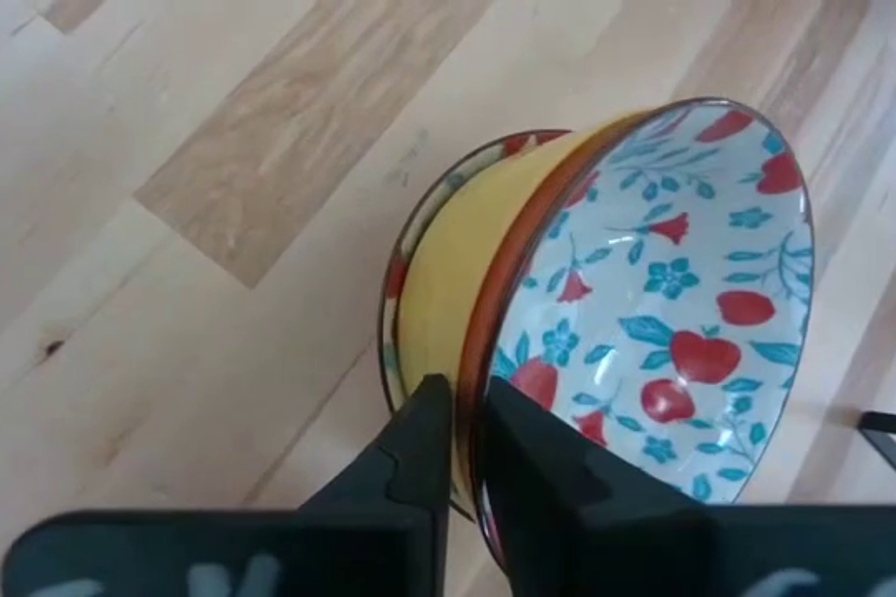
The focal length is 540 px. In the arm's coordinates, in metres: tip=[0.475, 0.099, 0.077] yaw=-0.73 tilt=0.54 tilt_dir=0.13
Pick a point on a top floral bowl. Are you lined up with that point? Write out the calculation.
Top floral bowl: pixel (639, 317)
Spot straight below the gripper: (353, 366)
Gap right in the picture ≈ 0.079 m
Gap up in the picture ≈ 0.017 m
Picture right, in the arm's axes = (cos(yaw), sin(yaw)) = (cos(-0.73), sin(-0.73)) = (0.745, -0.667)
Picture up, in the arm's axes = (-sin(yaw), cos(yaw)) = (0.667, 0.745)
Move = gap right × picture right + gap up × picture up = 0.079 × (0.745, -0.667) + 0.017 × (0.667, 0.745) = (0.070, -0.040) m
Target = tip + move = (0.475, 0.099) + (0.070, -0.040) = (0.545, 0.059) m
Length of the move = √(0.070² + (-0.040)²) = 0.081 m
Lined up (within 0.02 m)? 0.081 ≥ 0.02, so no
